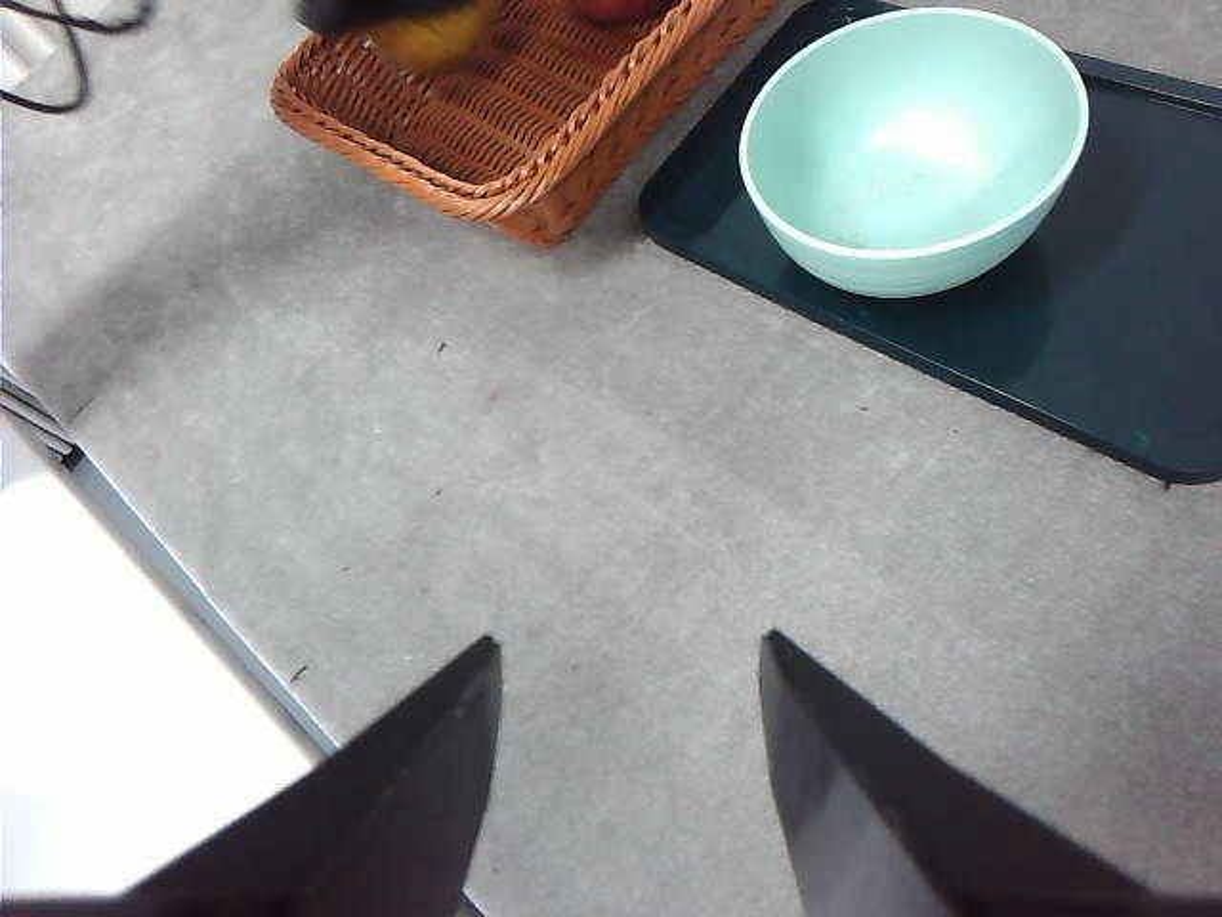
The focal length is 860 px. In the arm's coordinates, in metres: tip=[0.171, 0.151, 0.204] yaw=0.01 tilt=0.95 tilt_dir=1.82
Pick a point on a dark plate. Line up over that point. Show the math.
Dark plate: at (1127, 287)
Spot straight below the gripper: (809, 836)
Error right in the image ≈ 0.138 m
Error up in the image ≈ 0.183 m
Image right, in the arm's axes = (cos(yaw), sin(yaw)) = (cos(0.01), sin(0.01)) = (1.000, 0.010)
Image up, in the arm's axes = (-sin(yaw), cos(yaw)) = (-0.010, 1.000)
Move = error right × image right + error up × image up = 0.138 × (1.000, 0.010) + 0.183 × (-0.010, 1.000) = (0.136, 0.184) m
Goal = tip + move = (0.171, 0.151) + (0.136, 0.184) = (0.307, 0.335) m
Length of the move = √(0.136² + 0.184²) = 0.229 m
Already lined up (within 0.02 m)? 0.229 ≥ 0.02, so no
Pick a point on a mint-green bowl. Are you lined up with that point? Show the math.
Mint-green bowl: at (915, 144)
Spot straight below the gripper: (809, 836)
Error right in the image ≈ 0.076 m
Error up in the image ≈ 0.264 m
Image right, in the arm's axes = (cos(yaw), sin(yaw)) = (cos(0.01), sin(0.01)) = (1.000, 0.010)
Image up, in the arm's axes = (-sin(yaw), cos(yaw)) = (-0.010, 1.000)
Move = error right × image right + error up × image up = 0.076 × (1.000, 0.010) + 0.264 × (-0.010, 1.000) = (0.073, 0.265) m
Goal = tip + move = (0.171, 0.151) + (0.073, 0.265) = (0.244, 0.416) m
Length of the move = √(0.073² + 0.265²) = 0.275 m
Lined up (within 0.02 m)? 0.275 ≥ 0.02, so no
